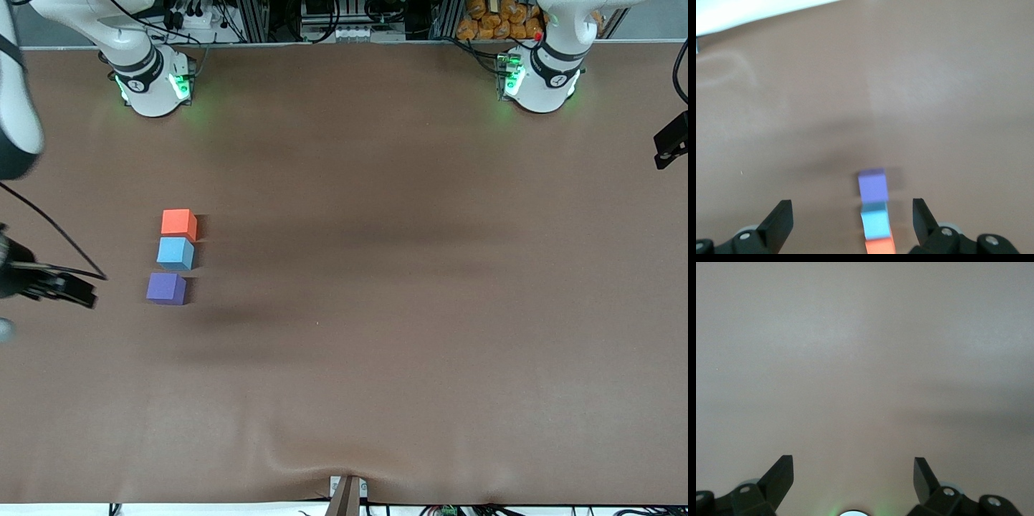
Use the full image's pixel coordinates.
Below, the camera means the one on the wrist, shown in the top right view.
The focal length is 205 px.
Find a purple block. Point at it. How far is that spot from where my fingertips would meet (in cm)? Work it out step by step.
Where the fingertips would meet: pixel (852, 202), depth ≈ 16.4 cm
Purple block: pixel (872, 185), depth ≈ 46.1 cm
Forward = object depth − fingertip depth = 46.1 − 16.4 = 29.7 cm
Right of the fingertips ≈ 2.5 cm
Down from the fingertips ≈ 6.9 cm
Straight-line distance = √(forward² + right² + down²) = √(29.7² + 2.5² + 6.9²) = 30.6 cm
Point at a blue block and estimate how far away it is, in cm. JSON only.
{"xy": [875, 223], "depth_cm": 47.0}
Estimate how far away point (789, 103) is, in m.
0.512
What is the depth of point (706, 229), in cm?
57.0
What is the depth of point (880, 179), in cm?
45.7
